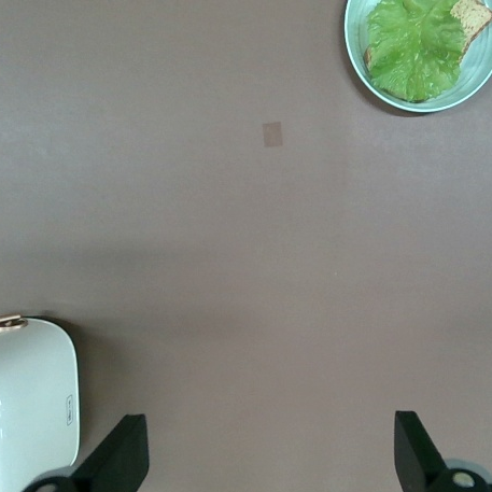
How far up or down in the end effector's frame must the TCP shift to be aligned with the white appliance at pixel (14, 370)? Down: 3.3 inches.
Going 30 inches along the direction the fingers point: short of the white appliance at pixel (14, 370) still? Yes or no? No.
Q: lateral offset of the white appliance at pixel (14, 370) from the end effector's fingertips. Left: 12.1 inches.
